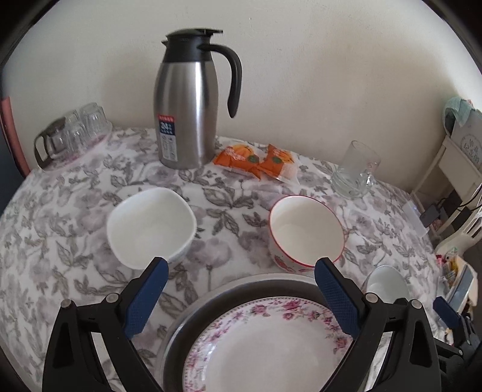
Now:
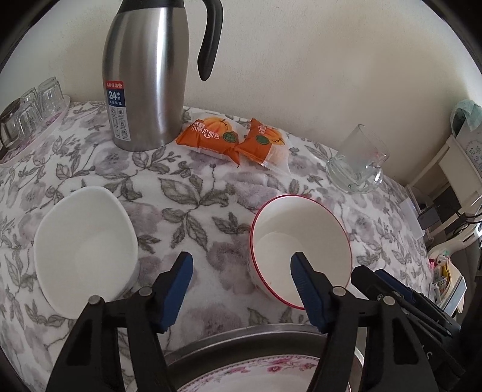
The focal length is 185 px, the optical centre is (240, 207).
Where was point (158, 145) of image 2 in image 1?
[198, 165]
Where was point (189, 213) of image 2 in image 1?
[225, 211]
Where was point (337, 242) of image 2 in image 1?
[333, 228]
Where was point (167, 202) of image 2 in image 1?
[209, 204]
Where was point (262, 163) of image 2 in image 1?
[277, 177]
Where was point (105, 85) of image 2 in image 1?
[157, 117]
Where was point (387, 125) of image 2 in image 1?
[384, 138]
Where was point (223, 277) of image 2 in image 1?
[250, 255]
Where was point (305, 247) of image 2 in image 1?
[311, 236]
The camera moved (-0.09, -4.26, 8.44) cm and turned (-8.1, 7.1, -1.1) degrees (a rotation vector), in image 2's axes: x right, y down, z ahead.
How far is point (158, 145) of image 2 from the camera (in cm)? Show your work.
Same point in image 1: (198, 165)
Lens distortion: too large to triangulate
Depth ≈ 25.5 cm
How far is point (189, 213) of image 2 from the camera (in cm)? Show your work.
Same point in image 1: (225, 211)
Lens distortion: small
Without the rotation = (225, 211) rotated by (8.1, -7.1, 1.1) degrees = (202, 184)
Disparity in y = 184 - 213 = -29 px
Pixels from centre = 184 - 207 = -23 px
Depth = (focal length × move down - pixels from centre × move ahead) / disparity = (185 × (-4.26) - (-23) × 8.44) / (-29) = (-788.1 - (-194.12)) / (-29) = -593.98 / (-29) = 20.5 cm
